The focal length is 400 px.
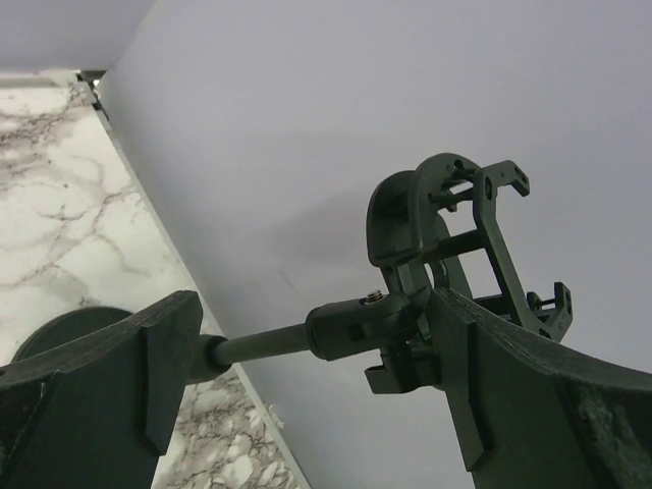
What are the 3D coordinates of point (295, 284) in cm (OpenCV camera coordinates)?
(-3.0, 3.4, 36.1)

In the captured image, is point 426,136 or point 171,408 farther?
point 426,136

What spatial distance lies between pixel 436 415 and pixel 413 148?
22.2cm

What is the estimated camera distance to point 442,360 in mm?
129

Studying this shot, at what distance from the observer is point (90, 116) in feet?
1.144

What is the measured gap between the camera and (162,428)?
11.5 centimetres

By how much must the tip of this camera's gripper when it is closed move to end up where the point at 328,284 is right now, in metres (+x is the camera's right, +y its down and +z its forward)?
(0.006, 0.013, 0.194)

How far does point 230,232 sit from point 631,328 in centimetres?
31.6

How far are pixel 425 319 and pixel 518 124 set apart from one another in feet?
0.519

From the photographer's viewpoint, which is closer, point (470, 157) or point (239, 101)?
point (470, 157)

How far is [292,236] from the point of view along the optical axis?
34.4 centimetres

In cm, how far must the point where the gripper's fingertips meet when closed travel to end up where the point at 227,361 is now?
6.4

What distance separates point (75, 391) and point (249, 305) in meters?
0.327

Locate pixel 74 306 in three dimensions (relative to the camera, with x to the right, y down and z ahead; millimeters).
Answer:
(-187, 44, 292)

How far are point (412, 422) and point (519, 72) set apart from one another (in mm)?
285

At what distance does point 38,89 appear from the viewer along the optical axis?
1.061 feet

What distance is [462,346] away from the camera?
0.111 meters

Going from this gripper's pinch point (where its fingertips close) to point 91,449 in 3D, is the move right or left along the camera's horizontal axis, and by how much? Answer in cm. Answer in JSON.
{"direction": "left", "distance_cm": 4.3}

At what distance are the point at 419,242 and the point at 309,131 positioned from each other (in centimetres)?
18.8

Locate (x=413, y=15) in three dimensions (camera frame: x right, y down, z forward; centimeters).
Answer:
(5.1, -13.9, 23.9)

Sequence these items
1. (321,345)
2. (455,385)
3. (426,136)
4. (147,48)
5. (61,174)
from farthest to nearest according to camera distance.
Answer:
(147,48) > (61,174) > (426,136) > (321,345) > (455,385)

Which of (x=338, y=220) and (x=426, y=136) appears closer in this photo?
(x=426, y=136)

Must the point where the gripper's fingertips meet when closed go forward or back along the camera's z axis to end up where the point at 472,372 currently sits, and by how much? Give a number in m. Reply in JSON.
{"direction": "back", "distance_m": 0.046}

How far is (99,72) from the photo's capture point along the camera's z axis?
374mm

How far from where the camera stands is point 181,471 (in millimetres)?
310

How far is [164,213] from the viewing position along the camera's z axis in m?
0.382

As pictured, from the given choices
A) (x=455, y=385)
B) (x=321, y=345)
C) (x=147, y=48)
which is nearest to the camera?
(x=455, y=385)
